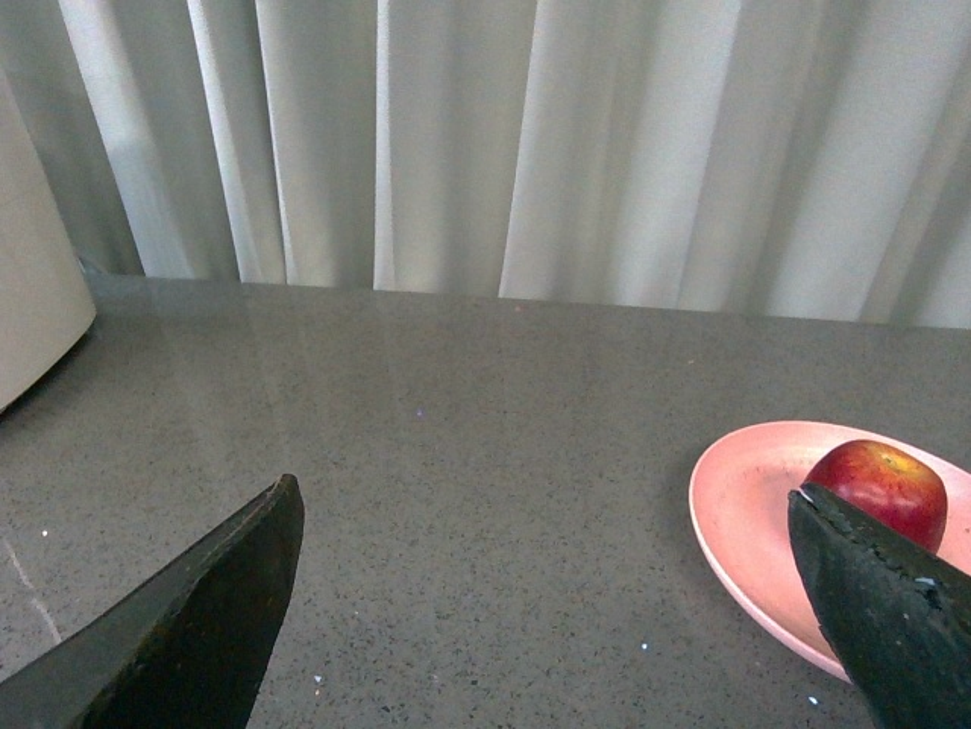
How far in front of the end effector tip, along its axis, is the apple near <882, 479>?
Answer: 199 millimeters.
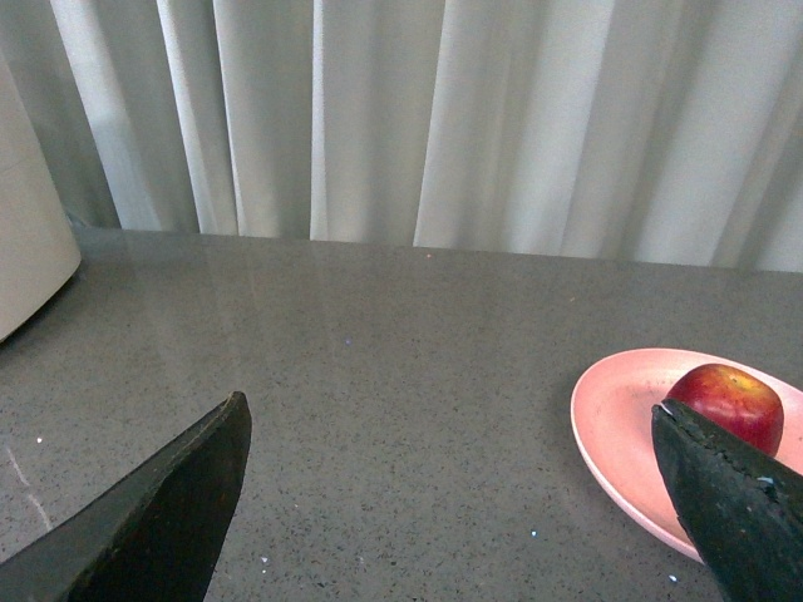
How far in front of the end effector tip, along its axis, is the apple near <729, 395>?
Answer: 200 millimeters.
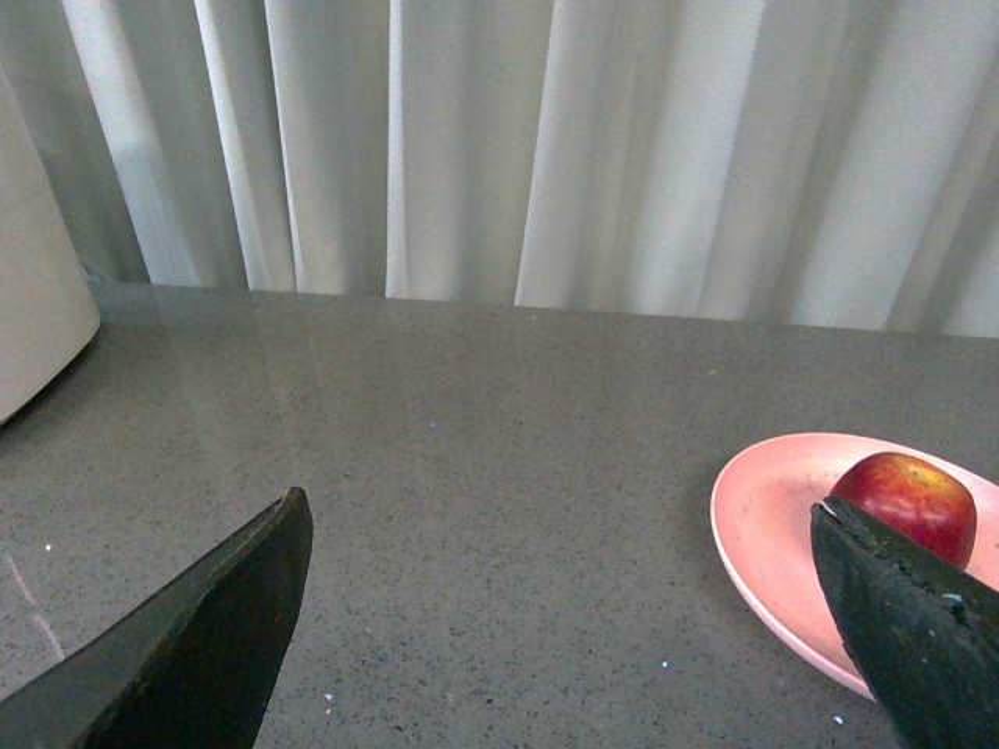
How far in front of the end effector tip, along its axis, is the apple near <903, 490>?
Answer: 201 millimeters.
